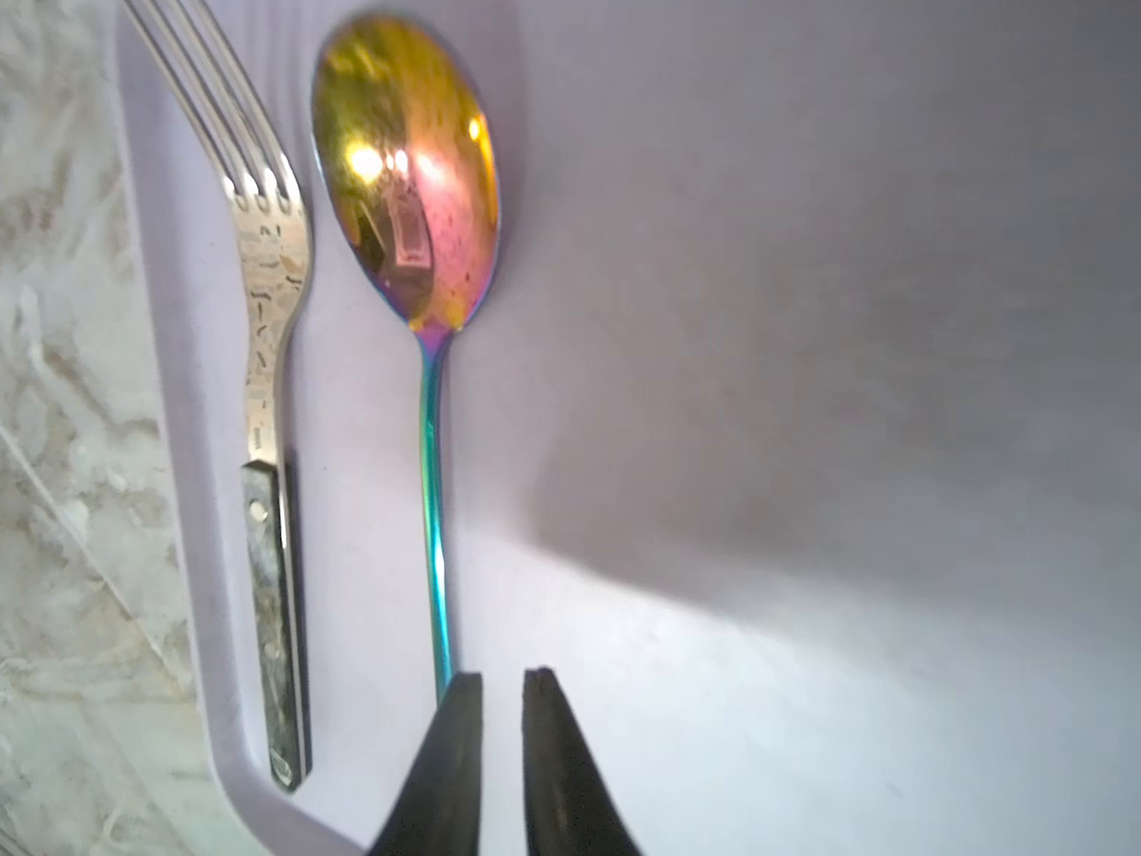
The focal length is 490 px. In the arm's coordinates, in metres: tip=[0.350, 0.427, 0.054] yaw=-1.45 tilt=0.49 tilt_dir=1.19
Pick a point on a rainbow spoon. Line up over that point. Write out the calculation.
Rainbow spoon: at (401, 131)
Going straight down, the gripper lands at: (552, 618)
Error right in the image ≈ -0.022 m
Error up in the image ≈ 0.096 m
Image right, in the arm's axes = (cos(yaw), sin(yaw)) = (cos(-1.45), sin(-1.45)) = (0.121, -0.993)
Image up, in the arm's axes = (-sin(yaw), cos(yaw)) = (0.993, 0.121)
Move = error right * image right + error up * image up = -0.022 * (0.121, -0.993) + 0.096 * (0.993, 0.121) = (0.093, 0.033) m
Target = tip + move = (0.350, 0.427) + (0.093, 0.033) = (0.443, 0.460) m
Length of the move = sqrt(0.093^2 + 0.033^2) = 0.099 m
Lined up before the move (within 0.02 m)? 0.099 >= 0.02, so no
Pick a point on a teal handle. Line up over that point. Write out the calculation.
Teal handle: at (435, 349)
Going straight down, the gripper lands at: (552, 618)
Error right in the image ≈ -0.026 m
Error up in the image ≈ 0.060 m
Image right, in the arm's axes = (cos(yaw), sin(yaw)) = (cos(-1.45), sin(-1.45)) = (0.121, -0.993)
Image up, in the arm's axes = (-sin(yaw), cos(yaw)) = (0.993, 0.121)
Move = error right * image right + error up * image up = -0.026 * (0.121, -0.993) + 0.060 * (0.993, 0.121) = (0.056, 0.033) m
Target = tip + move = (0.350, 0.427) + (0.056, 0.033) = (0.406, 0.460) m
Length of the move = sqrt(0.056^2 + 0.033^2) = 0.065 m
Lined up before the move (within 0.02 m)? 0.065 >= 0.02, so no
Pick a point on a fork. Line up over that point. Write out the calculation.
Fork: at (183, 34)
Going straight down, the gripper lands at: (552, 618)
Error right in the image ≈ -0.096 m
Error up in the image ≈ 0.129 m
Image right, in the arm's axes = (cos(yaw), sin(yaw)) = (cos(-1.45), sin(-1.45)) = (0.121, -0.993)
Image up, in the arm's axes = (-sin(yaw), cos(yaw)) = (0.993, 0.121)
Move = error right * image right + error up * image up = -0.096 * (0.121, -0.993) + 0.129 * (0.993, 0.121) = (0.116, 0.111) m
Target = tip + move = (0.350, 0.427) + (0.116, 0.111) = (0.466, 0.538) m
Length of the move = sqrt(0.116^2 + 0.111^2) = 0.161 m
Lined up before the move (within 0.02 m)? 0.161 >= 0.02, so no
